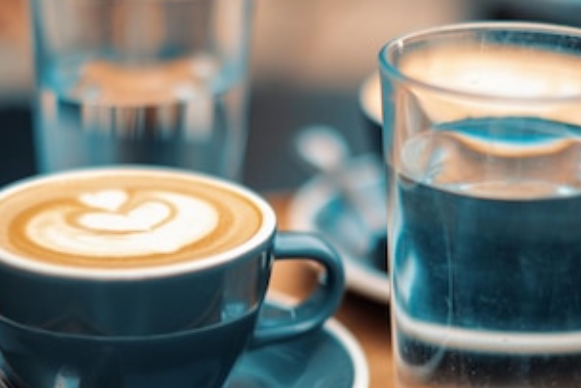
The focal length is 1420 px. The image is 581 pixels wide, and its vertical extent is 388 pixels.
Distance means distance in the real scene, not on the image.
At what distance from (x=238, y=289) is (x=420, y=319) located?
0.07 metres

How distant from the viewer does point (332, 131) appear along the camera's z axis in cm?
101

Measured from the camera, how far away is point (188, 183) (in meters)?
0.62

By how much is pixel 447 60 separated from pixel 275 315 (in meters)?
0.14

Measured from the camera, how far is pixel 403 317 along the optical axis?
564mm

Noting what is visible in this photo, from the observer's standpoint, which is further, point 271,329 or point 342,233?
point 342,233

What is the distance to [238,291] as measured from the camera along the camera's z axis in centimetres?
56

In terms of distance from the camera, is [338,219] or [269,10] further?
[269,10]

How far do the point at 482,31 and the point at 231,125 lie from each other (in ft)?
0.75

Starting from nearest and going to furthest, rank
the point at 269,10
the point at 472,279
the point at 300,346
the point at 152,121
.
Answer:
the point at 472,279
the point at 300,346
the point at 152,121
the point at 269,10

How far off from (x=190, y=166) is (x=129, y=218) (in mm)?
191

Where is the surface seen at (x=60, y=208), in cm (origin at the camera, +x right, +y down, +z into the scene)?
(-9, 1, 59)

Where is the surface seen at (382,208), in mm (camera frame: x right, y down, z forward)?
(54, 8, 826)

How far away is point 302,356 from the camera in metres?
0.63

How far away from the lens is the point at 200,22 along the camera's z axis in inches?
29.8

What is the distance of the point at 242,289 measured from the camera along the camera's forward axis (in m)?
0.56

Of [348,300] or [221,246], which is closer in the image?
[221,246]

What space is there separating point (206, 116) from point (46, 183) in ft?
0.57

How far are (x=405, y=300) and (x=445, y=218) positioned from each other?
0.05m

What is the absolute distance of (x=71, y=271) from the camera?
0.53 meters

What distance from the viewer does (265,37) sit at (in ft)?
9.37

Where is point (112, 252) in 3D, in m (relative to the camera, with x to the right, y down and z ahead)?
(-0.07, 0.02, 0.55)

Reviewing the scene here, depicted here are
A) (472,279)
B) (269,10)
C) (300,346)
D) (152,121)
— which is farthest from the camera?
(269,10)
